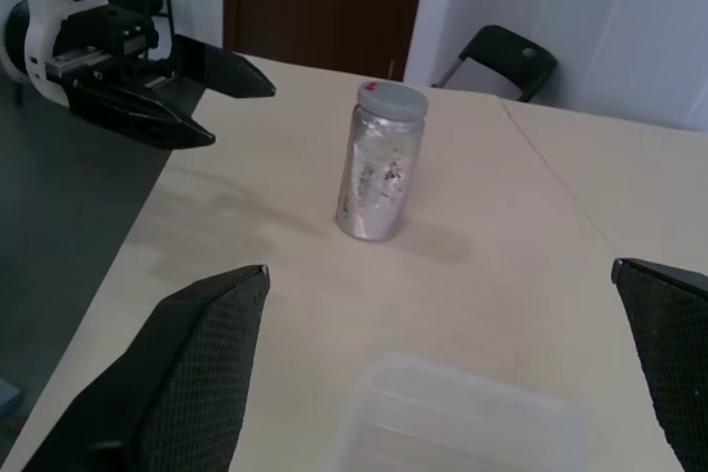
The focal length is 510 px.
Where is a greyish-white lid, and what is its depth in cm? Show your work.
Location: (394, 102)
Edge pixels: (358, 90), (426, 111)
Span in the image = √((426 − 358)² + (111 − 90)²) = 71 px
Actual span ≈ 4.7 cm
Depth = focal length × actual span ÷ span in the image = 510 × 4.7 ÷ 71 = 33.8 cm
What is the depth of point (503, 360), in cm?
31.0
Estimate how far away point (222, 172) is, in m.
0.42
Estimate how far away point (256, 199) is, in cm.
40.1
